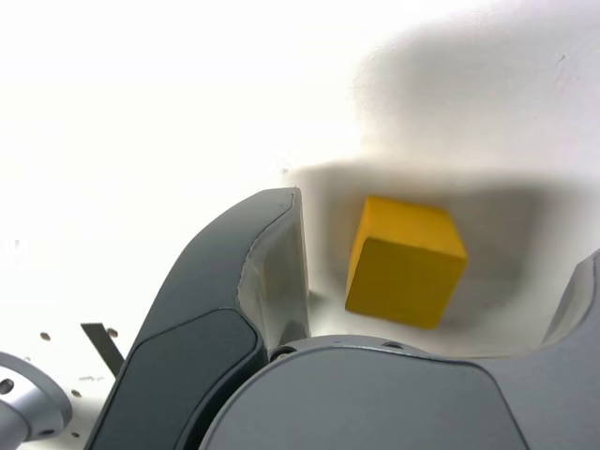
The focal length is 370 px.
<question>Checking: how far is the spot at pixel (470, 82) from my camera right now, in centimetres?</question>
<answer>14.6</answer>
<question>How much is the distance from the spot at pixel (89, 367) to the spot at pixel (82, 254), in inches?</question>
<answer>4.6</answer>
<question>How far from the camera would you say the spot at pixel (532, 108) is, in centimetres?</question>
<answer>14.6</answer>
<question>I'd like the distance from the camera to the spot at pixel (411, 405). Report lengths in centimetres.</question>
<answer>5.2</answer>
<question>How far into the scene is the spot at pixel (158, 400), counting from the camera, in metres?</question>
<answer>0.061</answer>
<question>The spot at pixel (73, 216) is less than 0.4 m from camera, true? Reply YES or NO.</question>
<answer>YES</answer>
